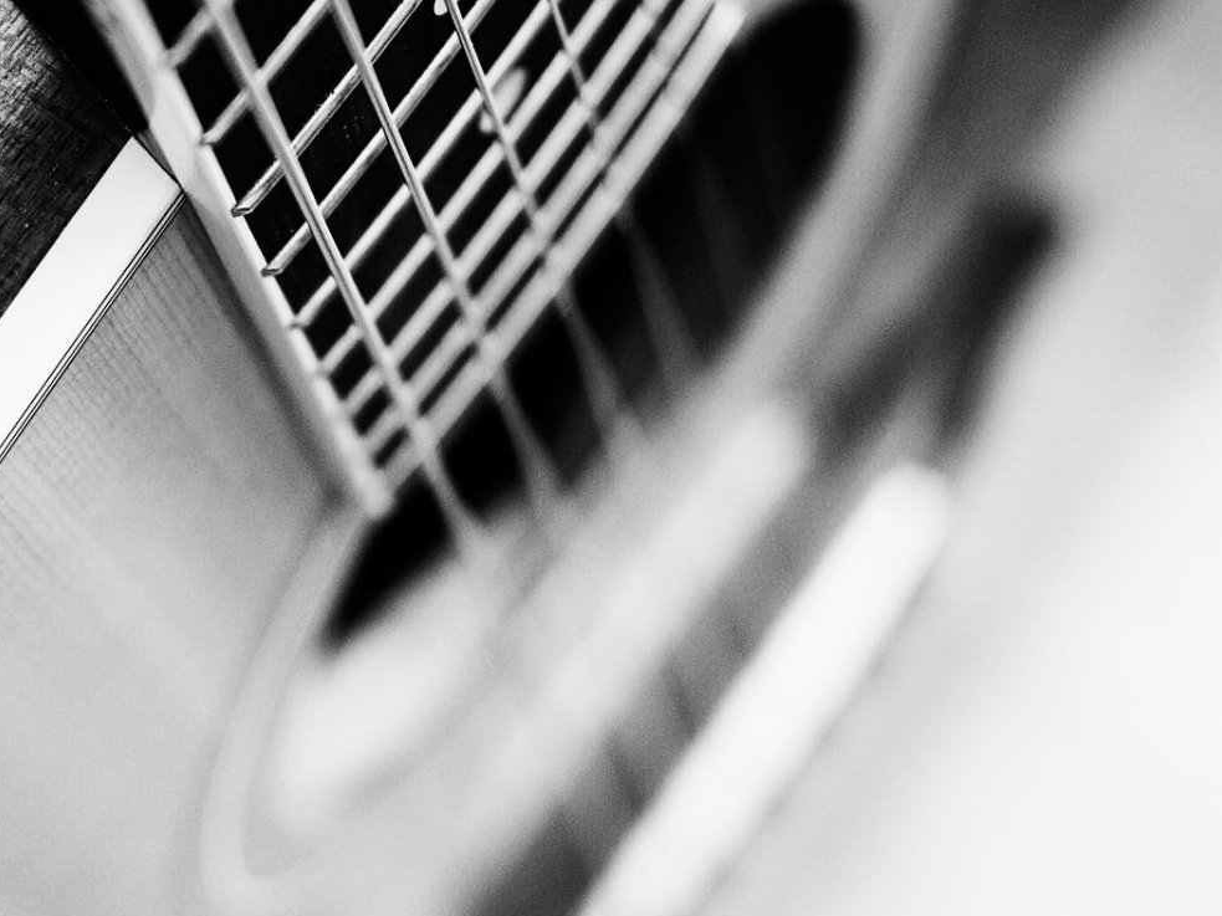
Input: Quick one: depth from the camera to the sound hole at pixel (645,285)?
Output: Depth: 36.3 cm.
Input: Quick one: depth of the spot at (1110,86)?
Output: Depth: 40.3 cm.
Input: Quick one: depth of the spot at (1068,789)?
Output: Depth: 41.2 cm.
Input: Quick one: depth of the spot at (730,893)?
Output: Depth: 40.9 cm.
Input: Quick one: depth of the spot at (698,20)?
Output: Depth: 33.1 cm.
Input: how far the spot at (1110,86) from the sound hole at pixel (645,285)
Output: They're about 7.9 cm apart.
